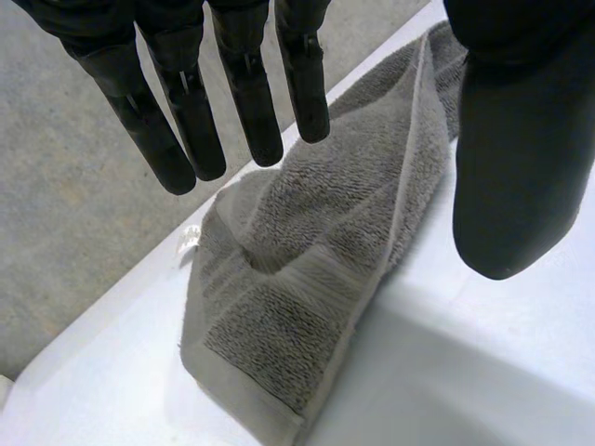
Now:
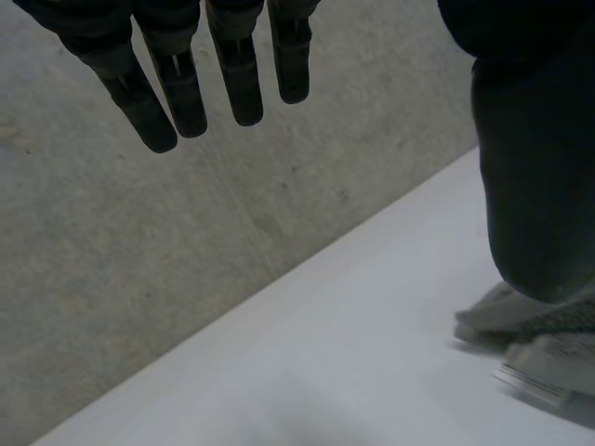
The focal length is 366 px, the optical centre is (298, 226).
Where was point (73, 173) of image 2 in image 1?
[31, 53]
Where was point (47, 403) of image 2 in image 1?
[81, 283]
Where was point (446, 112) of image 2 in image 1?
out of view
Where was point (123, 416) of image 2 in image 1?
[153, 276]
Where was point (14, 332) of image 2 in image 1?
[28, 224]
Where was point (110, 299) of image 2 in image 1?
[110, 183]
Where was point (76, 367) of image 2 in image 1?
[97, 249]
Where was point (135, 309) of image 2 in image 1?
[137, 190]
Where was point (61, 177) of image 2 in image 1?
[19, 58]
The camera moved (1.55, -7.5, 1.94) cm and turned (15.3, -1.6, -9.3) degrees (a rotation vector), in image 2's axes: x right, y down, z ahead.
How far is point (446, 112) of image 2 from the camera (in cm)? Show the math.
Match in image 1: out of view, so can't triangulate
Depth by eye ~ 90.8 cm
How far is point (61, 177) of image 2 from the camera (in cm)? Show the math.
Match in image 1: (19, 58)
Lens distortion: small
With the camera's turn undone = (19, 58) rotated by (-15.3, 1.6, 9.3) degrees = (79, 131)
Parallax in y = 131 - 177 = -46 px
Pixels from centre = 131 - 226 = -95 px
Depth = (focal length * move down - pixels from centre * move ahead) / parallax = (366 * (-7.5) - (-95) * 1.94) / (-46) = (-2745 - (-184.3)) / (-46) = -2560.7 / (-46) = 55.7 cm
